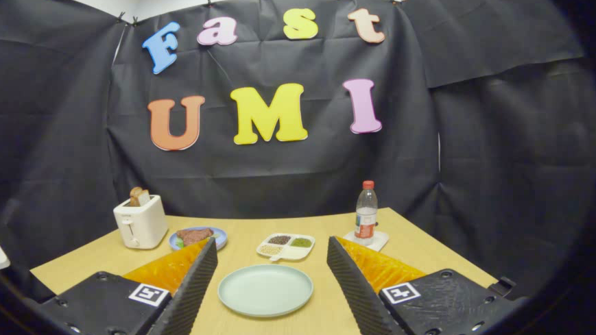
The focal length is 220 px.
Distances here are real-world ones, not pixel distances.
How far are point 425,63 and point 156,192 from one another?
5.480 feet

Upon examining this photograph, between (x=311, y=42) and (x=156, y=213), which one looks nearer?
(x=156, y=213)

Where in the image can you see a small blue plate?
(217, 234)

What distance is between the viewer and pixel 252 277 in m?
0.46

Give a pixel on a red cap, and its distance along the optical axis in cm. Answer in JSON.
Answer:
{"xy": [369, 185], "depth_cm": 59.3}

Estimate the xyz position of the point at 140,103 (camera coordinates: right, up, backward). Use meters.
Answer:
(-0.829, 0.367, -0.900)

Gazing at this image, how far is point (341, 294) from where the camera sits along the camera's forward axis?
39.5 centimetres

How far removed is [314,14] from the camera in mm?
958

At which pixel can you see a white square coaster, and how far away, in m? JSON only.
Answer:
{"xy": [367, 240], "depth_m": 0.592}

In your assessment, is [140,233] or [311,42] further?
[311,42]

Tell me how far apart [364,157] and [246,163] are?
57.8 centimetres

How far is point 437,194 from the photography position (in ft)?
3.38

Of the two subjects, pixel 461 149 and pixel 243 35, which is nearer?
pixel 461 149

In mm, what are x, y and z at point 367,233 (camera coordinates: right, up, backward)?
(200, -219, -588)

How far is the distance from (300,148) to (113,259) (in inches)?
36.93

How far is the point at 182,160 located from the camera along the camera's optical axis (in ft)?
3.21

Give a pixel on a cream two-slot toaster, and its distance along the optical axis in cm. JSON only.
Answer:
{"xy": [140, 223], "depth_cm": 50.2}

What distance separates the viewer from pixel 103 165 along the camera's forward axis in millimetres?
800

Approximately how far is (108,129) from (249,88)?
818 millimetres

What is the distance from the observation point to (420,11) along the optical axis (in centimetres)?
82.8

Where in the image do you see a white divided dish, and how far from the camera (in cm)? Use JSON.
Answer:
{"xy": [286, 246], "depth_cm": 63.4}

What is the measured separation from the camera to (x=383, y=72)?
1.00m
